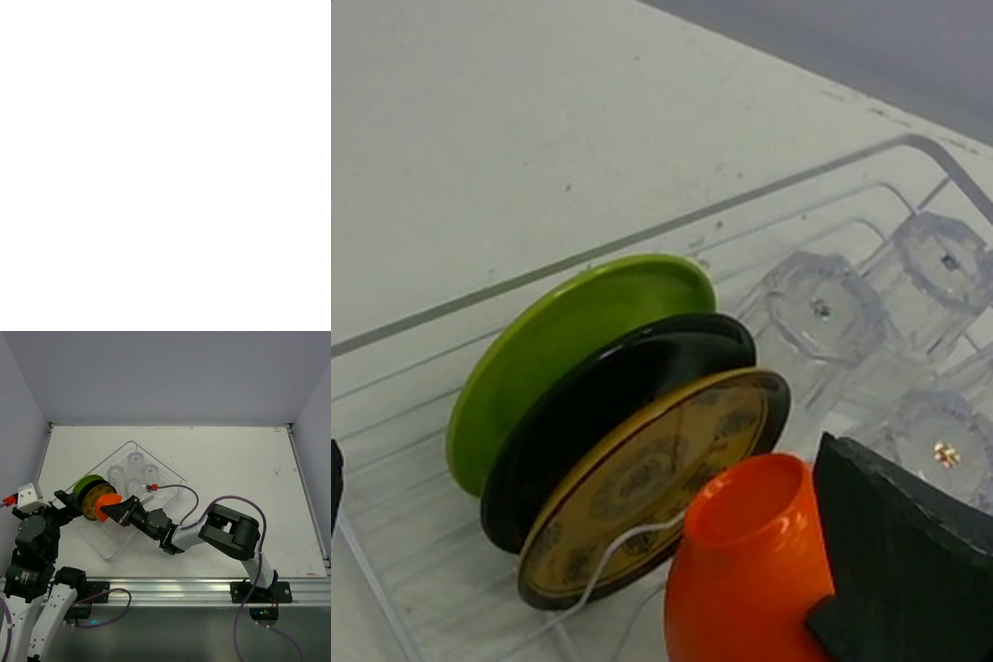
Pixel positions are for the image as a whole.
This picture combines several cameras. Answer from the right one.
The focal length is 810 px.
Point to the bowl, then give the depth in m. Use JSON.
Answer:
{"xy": [769, 608], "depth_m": 0.256}

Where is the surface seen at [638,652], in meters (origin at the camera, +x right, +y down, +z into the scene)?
(-0.012, 0.160, 0.397)

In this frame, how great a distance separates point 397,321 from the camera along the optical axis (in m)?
0.451

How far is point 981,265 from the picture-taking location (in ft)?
1.520

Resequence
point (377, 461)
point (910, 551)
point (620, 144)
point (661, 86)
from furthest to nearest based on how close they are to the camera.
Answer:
point (661, 86), point (620, 144), point (377, 461), point (910, 551)

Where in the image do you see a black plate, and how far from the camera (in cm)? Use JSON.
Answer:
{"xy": [602, 421], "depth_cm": 31.7}

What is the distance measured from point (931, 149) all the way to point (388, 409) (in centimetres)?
49.0

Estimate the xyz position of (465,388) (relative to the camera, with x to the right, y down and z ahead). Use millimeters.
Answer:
(-79, 23, 323)

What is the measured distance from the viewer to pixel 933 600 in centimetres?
9.7

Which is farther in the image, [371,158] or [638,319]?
[371,158]

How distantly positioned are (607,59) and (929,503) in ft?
1.856

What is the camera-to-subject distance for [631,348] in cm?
31.4

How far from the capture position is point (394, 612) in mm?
365

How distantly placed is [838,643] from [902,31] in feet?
1.903

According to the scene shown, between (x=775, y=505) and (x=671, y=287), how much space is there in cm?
12.0

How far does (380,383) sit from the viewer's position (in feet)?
1.407

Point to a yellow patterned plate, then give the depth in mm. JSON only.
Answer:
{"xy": [655, 492], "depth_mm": 363}

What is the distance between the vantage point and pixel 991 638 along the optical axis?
83 millimetres

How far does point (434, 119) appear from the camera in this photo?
1.767ft

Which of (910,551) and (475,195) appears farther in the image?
(475,195)
